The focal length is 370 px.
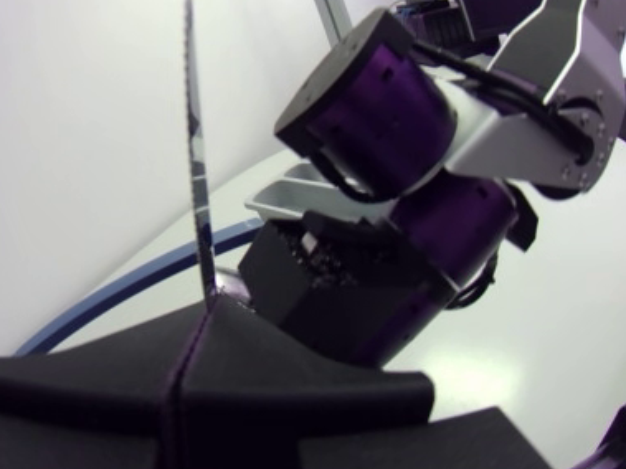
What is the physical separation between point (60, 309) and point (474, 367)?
2.298 ft

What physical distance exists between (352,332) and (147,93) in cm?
74.6

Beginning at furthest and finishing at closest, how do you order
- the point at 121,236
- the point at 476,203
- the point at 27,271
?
1. the point at 121,236
2. the point at 27,271
3. the point at 476,203

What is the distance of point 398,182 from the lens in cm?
14.8

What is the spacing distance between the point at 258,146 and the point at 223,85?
0.649ft

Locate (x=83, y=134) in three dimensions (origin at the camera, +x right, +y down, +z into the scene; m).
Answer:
(-0.433, -0.191, 0.600)

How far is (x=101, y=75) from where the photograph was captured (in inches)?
23.99

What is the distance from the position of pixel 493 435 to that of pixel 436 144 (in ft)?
0.391

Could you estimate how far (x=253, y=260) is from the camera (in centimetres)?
15.0

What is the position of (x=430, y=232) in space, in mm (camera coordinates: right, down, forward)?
(52, 0, 158)

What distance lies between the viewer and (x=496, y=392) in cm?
30.2

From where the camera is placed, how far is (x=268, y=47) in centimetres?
98.8

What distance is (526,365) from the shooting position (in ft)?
1.020

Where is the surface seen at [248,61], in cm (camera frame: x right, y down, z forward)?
(-16.1, -47.1, 93.6)

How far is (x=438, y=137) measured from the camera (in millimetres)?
139

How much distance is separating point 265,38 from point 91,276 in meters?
0.797

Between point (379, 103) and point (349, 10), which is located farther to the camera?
point (349, 10)

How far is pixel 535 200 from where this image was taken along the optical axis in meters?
0.500

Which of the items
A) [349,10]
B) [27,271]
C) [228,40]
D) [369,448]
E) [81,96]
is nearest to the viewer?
[369,448]

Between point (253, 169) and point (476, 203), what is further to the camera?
point (253, 169)

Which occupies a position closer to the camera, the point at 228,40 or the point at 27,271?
the point at 27,271

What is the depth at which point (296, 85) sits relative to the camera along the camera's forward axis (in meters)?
1.103

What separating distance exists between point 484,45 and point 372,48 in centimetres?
143.1
